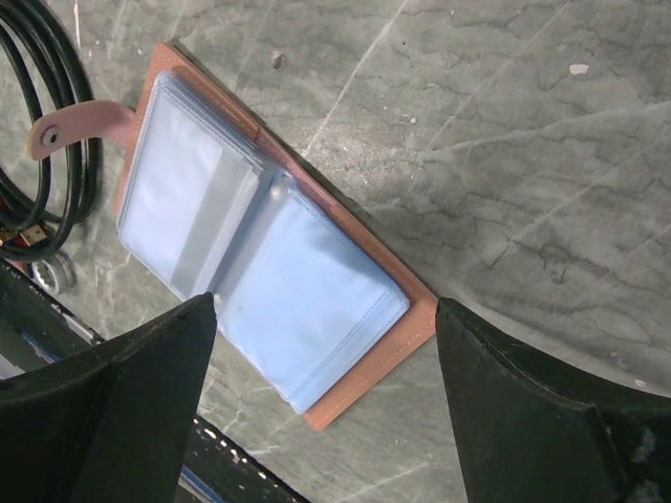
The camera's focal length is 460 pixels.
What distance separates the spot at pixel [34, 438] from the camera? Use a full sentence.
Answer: Seen from the camera, the spot at pixel [34, 438] lies at a depth of 6.3 centimeters.
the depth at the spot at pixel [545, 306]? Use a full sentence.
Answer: The spot at pixel [545, 306] has a depth from the camera of 14.6 centimeters.
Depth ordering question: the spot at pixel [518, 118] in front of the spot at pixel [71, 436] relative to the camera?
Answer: nope
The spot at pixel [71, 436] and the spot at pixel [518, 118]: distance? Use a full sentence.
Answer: In the real scene, the spot at pixel [71, 436] and the spot at pixel [518, 118] are separated by 12.9 centimeters, point to point.
